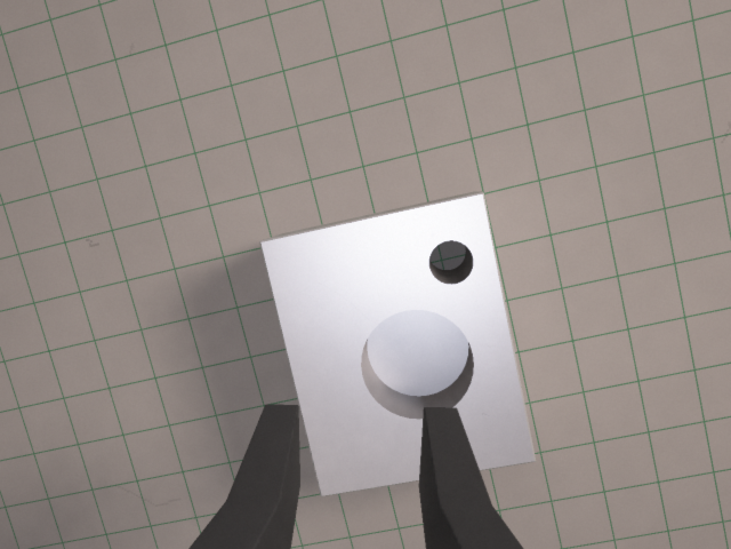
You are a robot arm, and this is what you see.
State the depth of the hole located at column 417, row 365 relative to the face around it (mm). ~19 mm.
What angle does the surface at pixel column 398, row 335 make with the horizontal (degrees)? ~0°.
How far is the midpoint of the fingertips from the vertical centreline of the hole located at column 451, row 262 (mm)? ~41 mm.
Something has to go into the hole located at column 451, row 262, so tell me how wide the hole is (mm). ~12 mm.
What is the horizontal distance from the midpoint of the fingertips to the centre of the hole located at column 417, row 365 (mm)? ~13 mm.
